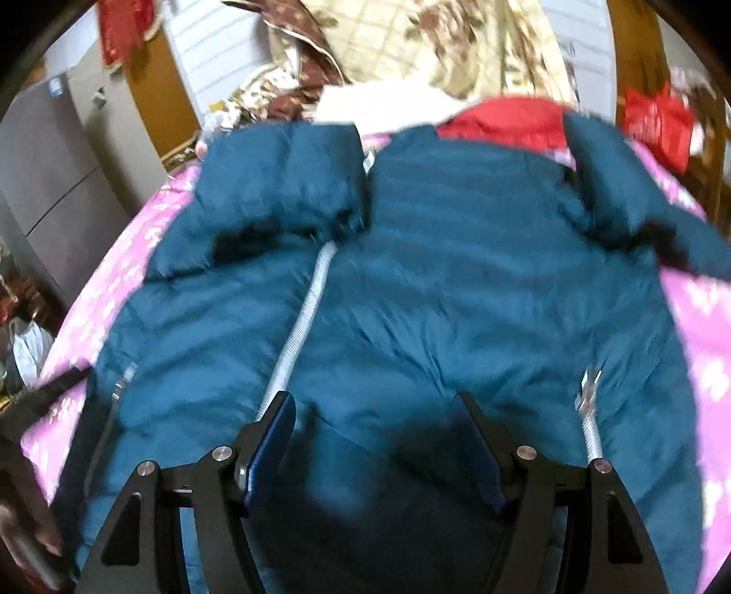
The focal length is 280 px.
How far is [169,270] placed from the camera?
230mm

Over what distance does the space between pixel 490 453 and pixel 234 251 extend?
24.0 cm

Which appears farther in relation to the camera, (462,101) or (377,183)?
(462,101)

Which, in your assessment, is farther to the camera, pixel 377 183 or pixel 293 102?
pixel 293 102

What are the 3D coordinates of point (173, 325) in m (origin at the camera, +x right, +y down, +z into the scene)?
(-0.146, 0.000, 0.174)

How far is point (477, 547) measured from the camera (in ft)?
0.267

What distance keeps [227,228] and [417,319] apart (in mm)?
190

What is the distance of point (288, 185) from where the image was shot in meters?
0.203

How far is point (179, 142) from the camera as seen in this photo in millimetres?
900

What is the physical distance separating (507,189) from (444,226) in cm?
9.6

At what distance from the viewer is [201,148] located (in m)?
0.718

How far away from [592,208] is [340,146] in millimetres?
228

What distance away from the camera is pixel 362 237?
20.3 centimetres

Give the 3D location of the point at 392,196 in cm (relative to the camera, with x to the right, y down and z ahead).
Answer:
(2.2, -11.7, 23.9)

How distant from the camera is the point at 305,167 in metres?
0.203

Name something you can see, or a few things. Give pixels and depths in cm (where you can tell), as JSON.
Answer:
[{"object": "cream floral quilt", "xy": [457, 46]}, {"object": "red cushion", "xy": [503, 119], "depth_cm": 36.6}, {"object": "red bag", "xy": [658, 119]}, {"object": "teal puffer jacket", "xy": [457, 293]}]

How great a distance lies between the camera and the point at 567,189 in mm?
204

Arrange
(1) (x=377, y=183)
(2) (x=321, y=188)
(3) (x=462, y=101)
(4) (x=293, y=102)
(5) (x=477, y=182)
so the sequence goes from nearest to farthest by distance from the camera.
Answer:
(2) (x=321, y=188), (5) (x=477, y=182), (1) (x=377, y=183), (3) (x=462, y=101), (4) (x=293, y=102)
